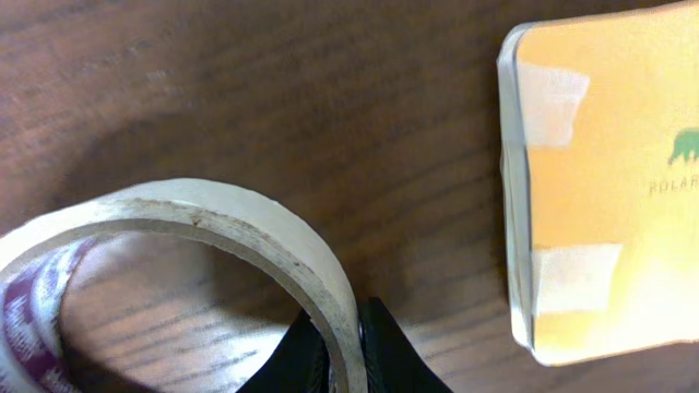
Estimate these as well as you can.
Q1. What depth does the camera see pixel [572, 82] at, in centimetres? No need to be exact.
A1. The depth is 7cm.

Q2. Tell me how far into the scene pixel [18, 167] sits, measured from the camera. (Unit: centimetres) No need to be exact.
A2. That's 9cm.

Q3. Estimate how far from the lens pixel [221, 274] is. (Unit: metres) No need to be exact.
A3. Maybe 0.10m.

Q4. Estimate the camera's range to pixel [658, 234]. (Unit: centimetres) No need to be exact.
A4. 8cm from the camera.

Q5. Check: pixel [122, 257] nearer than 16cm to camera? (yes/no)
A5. Yes.

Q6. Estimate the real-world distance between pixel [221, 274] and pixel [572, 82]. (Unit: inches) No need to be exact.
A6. Roughly 4in in a straight line.

